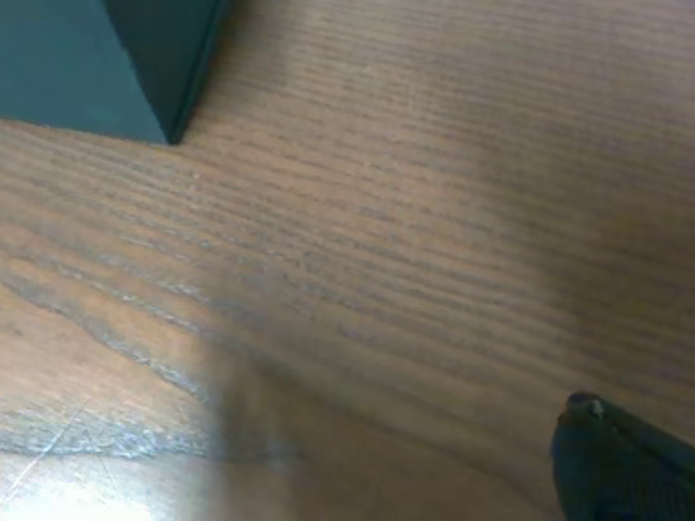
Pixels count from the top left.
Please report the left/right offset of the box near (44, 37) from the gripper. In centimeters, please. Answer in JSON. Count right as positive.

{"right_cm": -5.7}

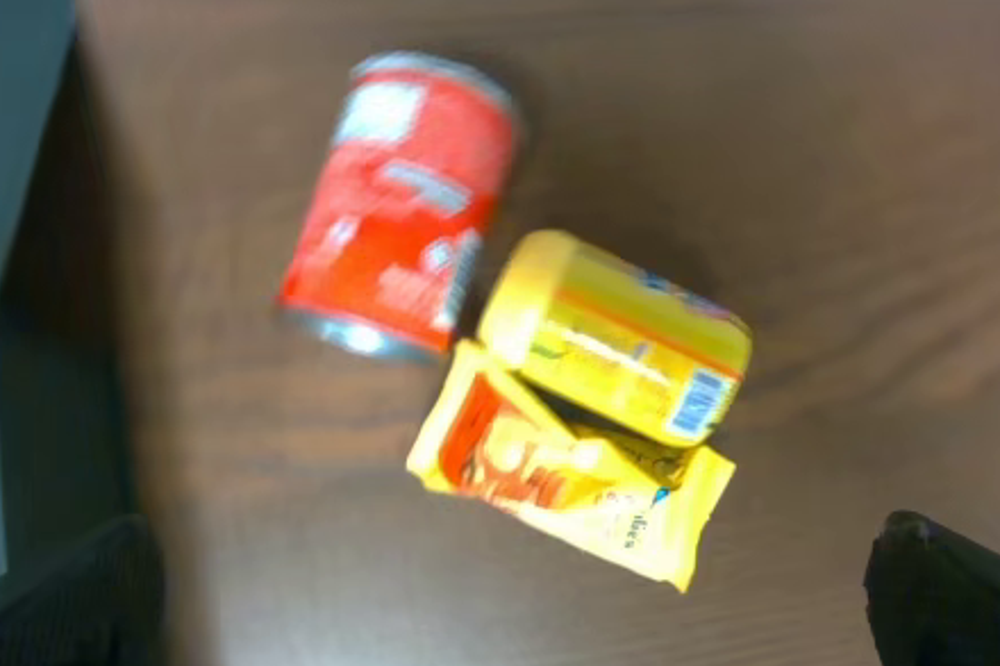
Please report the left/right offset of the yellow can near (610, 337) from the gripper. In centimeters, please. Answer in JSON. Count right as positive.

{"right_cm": 3.6}

